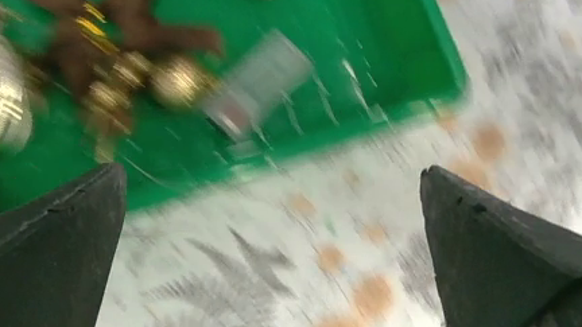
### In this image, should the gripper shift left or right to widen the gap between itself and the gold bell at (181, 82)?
Right.

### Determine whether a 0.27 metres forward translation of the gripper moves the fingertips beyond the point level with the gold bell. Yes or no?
Yes.

